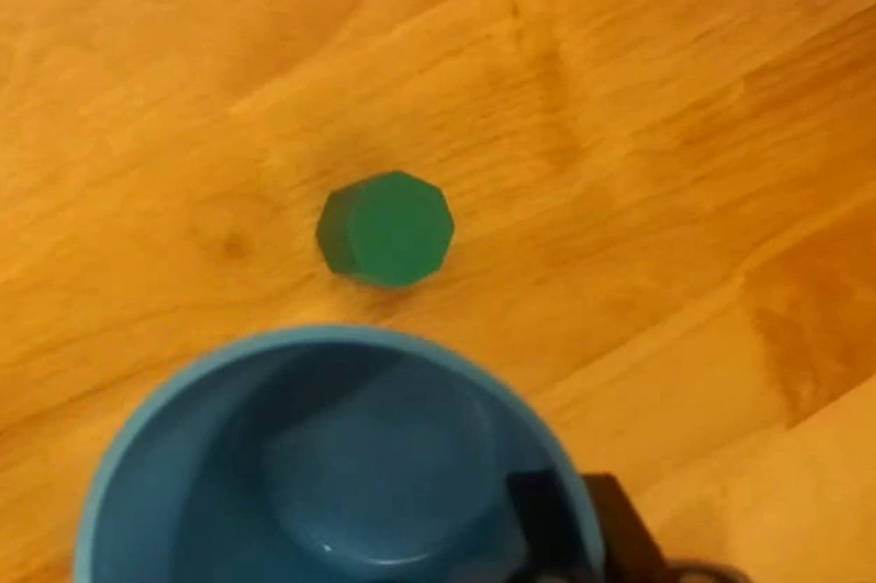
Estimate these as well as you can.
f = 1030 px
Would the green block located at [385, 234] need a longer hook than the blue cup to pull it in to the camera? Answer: yes
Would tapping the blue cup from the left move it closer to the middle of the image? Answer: yes
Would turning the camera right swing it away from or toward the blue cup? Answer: away from
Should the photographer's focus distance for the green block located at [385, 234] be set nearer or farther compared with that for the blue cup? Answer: farther
